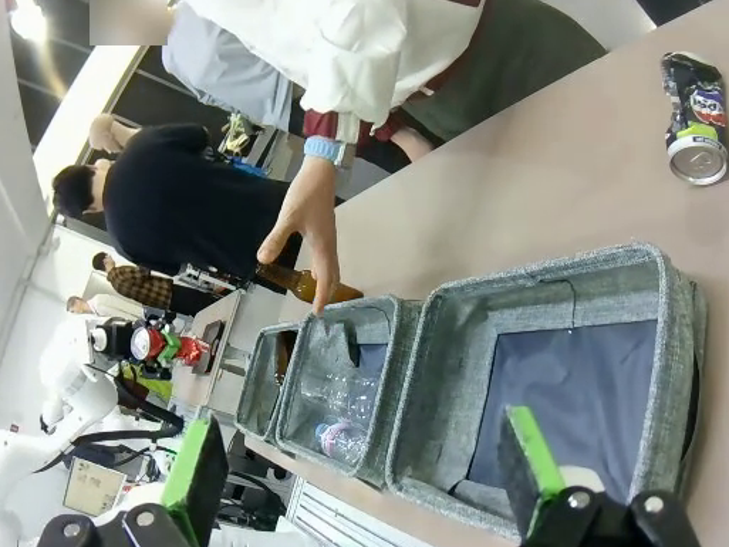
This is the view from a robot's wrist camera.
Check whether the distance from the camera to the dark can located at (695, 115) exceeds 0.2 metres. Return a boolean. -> true
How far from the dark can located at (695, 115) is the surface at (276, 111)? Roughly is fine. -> 1.51 metres
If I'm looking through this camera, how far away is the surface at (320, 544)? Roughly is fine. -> 0.98 metres
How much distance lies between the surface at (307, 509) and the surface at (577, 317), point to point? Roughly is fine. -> 0.86 metres
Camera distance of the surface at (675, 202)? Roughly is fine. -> 0.41 metres
